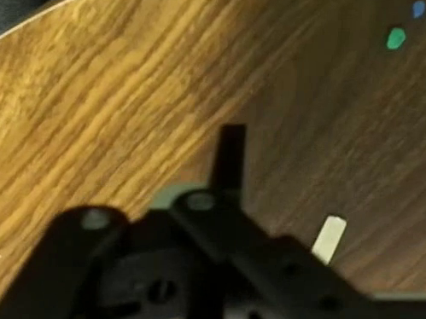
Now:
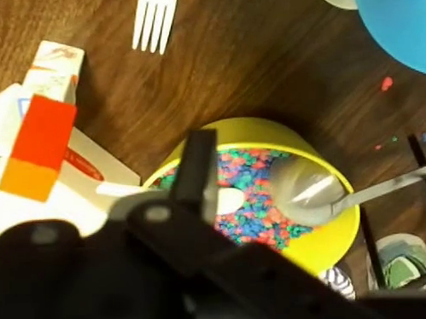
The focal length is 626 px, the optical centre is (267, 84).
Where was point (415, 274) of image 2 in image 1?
out of view
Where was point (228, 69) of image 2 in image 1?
out of view
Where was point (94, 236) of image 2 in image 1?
on the gripper
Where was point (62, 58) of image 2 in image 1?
out of view
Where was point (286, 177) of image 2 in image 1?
out of view
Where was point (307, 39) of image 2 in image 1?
out of view
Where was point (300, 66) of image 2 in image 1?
out of view
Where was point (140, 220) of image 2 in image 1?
on the gripper
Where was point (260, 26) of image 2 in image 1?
out of view
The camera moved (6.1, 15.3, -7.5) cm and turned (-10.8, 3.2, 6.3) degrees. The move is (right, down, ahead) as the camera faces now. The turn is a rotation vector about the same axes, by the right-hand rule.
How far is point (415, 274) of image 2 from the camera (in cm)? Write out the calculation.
In image 1: out of view, so can't triangulate
Depth ≈ 59.1 cm
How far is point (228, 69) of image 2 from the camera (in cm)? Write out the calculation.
In image 1: out of view, so can't triangulate
Depth ≈ 46.9 cm
